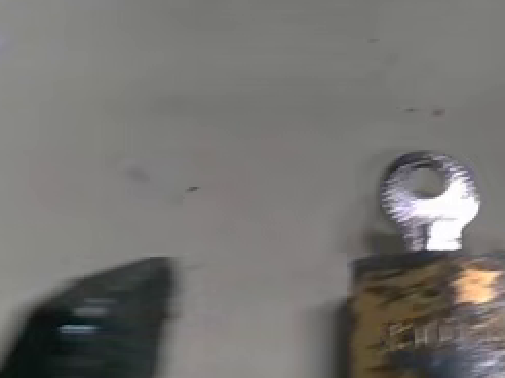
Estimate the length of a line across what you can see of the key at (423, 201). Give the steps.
Physical size ≈ 1.2 cm
Edges: (380, 201), (479, 201)
Size in the image = 479 − 380 = 99 px
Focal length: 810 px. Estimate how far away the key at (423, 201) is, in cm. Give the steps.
Distance from the camera = focal length × physical size ÷ size in the image = 810 × 1.2 ÷ 99 = 9.8 cm
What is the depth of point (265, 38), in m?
0.12
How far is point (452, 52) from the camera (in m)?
0.12
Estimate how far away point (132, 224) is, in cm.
10.5
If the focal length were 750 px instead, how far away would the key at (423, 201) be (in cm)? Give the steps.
Distance from the camera = focal length × physical size ÷ size in the image = 750 × 1.2 ÷ 99 = 9.1 cm
